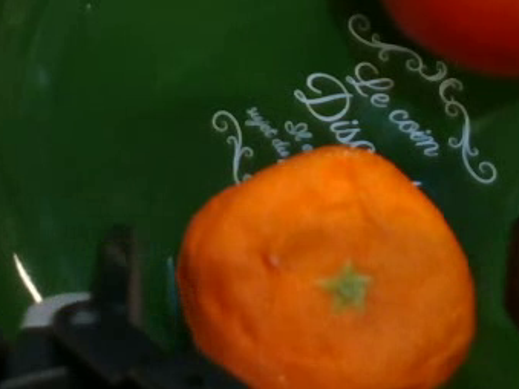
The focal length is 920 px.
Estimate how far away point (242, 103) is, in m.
0.243
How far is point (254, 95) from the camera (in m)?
0.244
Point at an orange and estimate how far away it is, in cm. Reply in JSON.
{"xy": [325, 279], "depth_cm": 18.1}
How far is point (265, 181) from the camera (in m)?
0.191
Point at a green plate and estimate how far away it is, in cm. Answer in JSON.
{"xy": [135, 17], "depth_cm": 25.1}
